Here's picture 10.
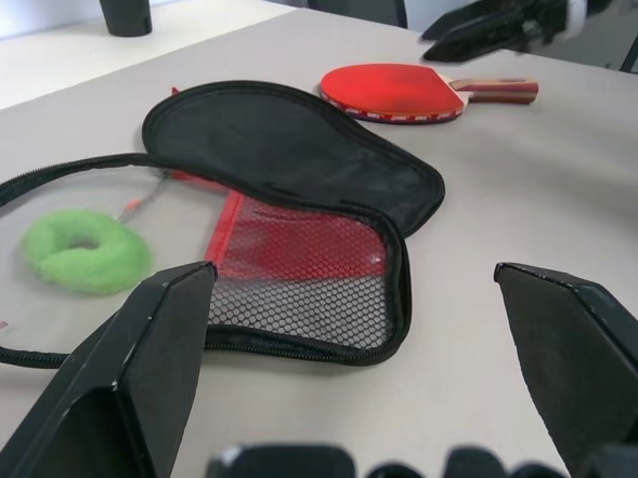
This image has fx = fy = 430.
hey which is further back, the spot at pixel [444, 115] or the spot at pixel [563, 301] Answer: the spot at pixel [444, 115]
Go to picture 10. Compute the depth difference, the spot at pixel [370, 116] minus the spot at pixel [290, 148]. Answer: 65 mm
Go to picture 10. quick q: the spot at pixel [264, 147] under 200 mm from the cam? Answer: no
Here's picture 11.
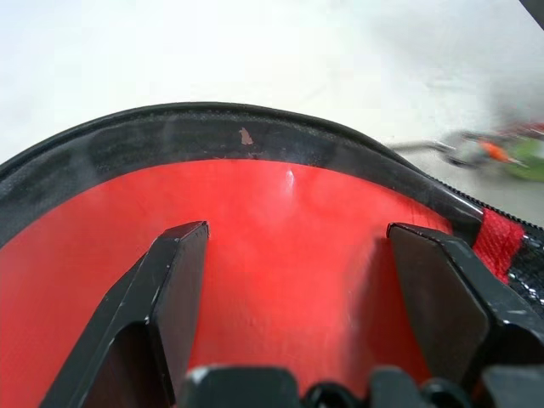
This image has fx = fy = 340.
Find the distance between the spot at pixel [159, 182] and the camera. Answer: 119 mm
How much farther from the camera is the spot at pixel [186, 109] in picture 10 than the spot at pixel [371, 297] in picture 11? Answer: 296 mm
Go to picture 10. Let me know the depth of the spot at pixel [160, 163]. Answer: 319 mm
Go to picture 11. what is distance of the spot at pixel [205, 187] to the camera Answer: 118 mm
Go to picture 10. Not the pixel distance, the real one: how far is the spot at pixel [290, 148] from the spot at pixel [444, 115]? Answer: 178 mm
